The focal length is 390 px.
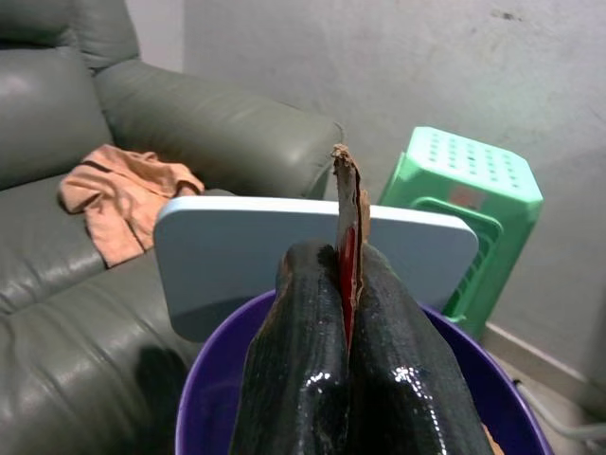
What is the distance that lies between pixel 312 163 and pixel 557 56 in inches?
23.19

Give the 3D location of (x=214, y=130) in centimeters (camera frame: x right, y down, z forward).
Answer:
(-19.4, -20.2, 80.9)

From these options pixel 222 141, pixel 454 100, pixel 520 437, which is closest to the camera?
pixel 520 437

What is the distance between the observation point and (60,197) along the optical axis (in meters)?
0.708

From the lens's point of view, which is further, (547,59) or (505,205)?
(547,59)

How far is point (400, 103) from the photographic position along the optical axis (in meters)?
1.021

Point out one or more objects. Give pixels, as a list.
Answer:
- card (349,209)

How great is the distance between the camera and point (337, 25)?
3.380 ft

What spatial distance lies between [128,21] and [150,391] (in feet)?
2.911

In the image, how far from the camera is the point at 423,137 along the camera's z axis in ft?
2.678

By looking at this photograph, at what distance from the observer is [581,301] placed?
969 millimetres

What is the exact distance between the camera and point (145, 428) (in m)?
0.478

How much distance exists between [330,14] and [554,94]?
1.929ft

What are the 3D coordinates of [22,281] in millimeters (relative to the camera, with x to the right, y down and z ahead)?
(-406, 79, 544)

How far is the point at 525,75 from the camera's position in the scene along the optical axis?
859 mm

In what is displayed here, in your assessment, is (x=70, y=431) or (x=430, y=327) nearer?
(x=430, y=327)

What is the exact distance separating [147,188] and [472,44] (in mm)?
793

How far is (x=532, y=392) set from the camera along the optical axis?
1106mm
